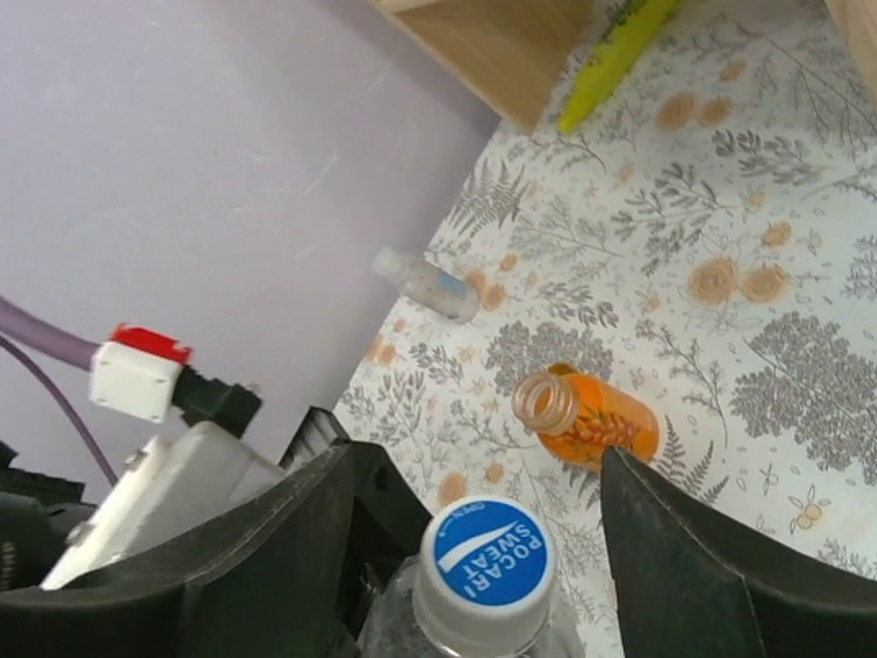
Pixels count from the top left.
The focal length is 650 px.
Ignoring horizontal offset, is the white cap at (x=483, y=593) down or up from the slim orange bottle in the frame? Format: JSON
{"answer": "down"}

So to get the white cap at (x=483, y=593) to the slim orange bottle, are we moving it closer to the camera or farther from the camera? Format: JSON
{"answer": "farther"}

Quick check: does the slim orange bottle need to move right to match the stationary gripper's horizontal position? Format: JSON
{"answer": false}

